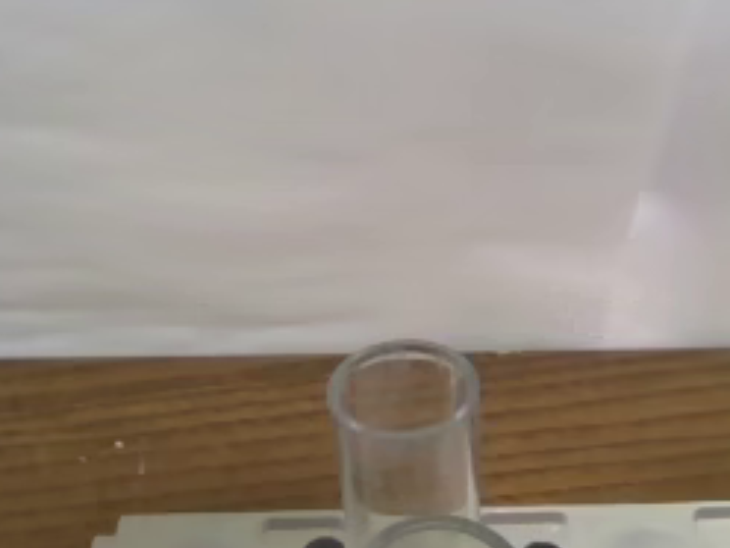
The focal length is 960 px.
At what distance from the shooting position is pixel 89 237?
281mm

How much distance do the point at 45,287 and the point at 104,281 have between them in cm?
1.8

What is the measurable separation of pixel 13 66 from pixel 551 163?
0.473 ft

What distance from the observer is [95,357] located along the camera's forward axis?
1.029 feet

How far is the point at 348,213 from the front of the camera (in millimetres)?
276

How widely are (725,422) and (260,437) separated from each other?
144 mm

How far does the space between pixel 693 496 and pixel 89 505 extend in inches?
6.63

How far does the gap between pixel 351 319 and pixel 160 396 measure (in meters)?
0.06

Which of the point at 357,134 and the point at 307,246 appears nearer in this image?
the point at 357,134

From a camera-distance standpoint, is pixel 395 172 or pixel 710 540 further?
pixel 395 172

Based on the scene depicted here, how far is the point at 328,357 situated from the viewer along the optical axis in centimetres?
31.4

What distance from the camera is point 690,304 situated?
305 millimetres

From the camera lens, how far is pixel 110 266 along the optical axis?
0.29m

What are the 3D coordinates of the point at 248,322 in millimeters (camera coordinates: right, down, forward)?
(-36, 15, 305)

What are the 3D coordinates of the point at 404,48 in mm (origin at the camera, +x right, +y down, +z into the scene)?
(10, -58, 242)

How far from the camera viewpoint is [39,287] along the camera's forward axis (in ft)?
0.96

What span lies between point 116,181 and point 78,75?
3.4 centimetres

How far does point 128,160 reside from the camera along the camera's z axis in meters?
0.26

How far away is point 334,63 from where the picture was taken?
24.5 centimetres

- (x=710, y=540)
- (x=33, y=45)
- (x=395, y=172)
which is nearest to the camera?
(x=710, y=540)

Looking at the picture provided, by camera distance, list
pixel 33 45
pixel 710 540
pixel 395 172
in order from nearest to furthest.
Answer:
pixel 710 540
pixel 33 45
pixel 395 172

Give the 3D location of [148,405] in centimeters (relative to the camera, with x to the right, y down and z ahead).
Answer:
(-6.5, 4.0, 29.7)

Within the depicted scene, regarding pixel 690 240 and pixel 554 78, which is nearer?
pixel 554 78
